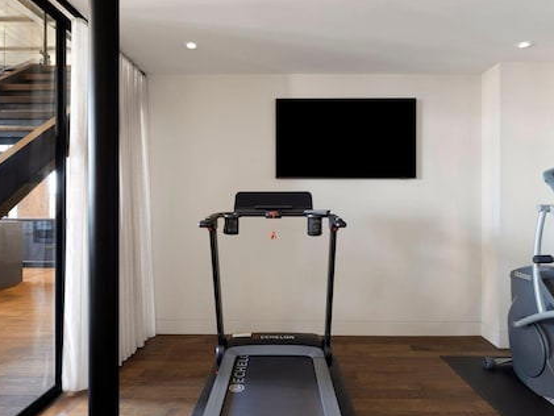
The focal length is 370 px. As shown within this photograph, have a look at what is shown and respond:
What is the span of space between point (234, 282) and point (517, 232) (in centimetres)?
275

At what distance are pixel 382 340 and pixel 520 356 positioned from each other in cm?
123

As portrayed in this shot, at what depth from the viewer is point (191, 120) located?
12.6 feet

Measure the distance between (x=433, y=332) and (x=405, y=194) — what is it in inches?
56.2

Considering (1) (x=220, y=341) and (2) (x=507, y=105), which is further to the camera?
(2) (x=507, y=105)

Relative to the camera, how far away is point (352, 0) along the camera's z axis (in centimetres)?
246

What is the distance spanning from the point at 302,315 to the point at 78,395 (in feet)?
6.64

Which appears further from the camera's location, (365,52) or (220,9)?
(365,52)

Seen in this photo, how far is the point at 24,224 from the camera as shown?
2.48m

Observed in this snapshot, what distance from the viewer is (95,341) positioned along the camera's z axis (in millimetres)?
1657

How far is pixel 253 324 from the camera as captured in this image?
3771 millimetres

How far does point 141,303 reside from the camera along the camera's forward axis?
3.41 m

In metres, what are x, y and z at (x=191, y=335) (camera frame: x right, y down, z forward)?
(-0.87, 1.30, 3.77)

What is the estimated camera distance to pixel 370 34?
2945mm

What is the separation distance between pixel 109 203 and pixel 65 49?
178 centimetres

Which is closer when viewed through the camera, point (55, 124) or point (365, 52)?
point (55, 124)

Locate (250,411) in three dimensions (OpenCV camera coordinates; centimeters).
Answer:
(-15, 115, 208)

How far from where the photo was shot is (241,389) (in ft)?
7.60

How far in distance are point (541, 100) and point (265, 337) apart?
333cm

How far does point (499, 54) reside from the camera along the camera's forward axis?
3305 millimetres

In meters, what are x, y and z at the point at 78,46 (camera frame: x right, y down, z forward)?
(-1.39, -1.12, 2.64)
